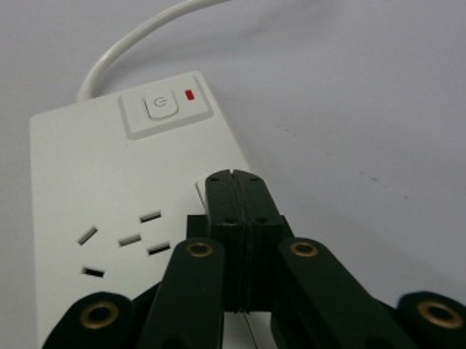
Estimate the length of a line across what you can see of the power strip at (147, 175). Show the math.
Actual size ≈ 8.4 cm
Edges: (34, 232), (231, 134)
Size in pixels = sqrt((231 - 34)^2 + (232 - 134)^2) = 220 px
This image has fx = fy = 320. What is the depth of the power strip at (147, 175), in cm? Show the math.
Distance = focal length * actual size / size in pixels = 320 * 8.4 / 220 = 12.2 cm
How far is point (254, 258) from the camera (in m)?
0.076
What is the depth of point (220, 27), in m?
0.210
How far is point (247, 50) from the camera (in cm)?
19.6
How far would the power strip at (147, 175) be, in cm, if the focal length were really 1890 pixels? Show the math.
Distance = focal length * actual size / size in pixels = 1890 * 8.4 / 220 = 72.2 cm
